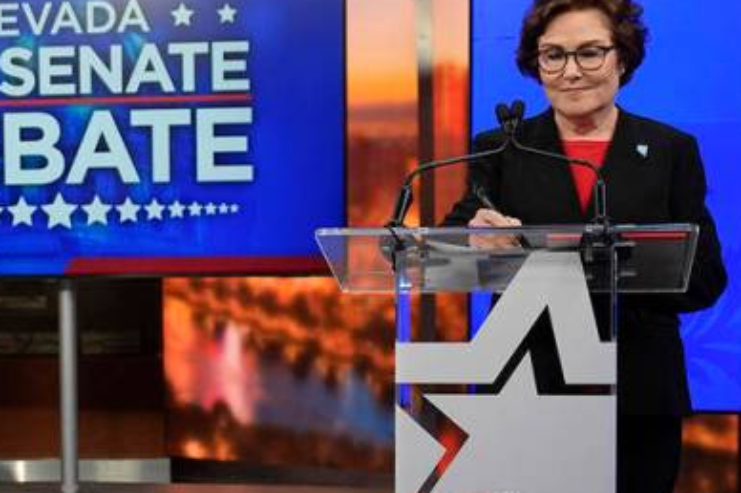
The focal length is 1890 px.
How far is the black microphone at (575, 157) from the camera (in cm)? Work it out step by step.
Edges: (499, 108), (597, 204)
Physical size parallel to the image plane ≈ 19.7 cm
Size in the image = sqrt((597 - 499)^2 + (204 - 108)^2) = 137 px
Depth = focal length * physical size / size in the image = 1890 * 19.7 / 137 = 271.8 cm
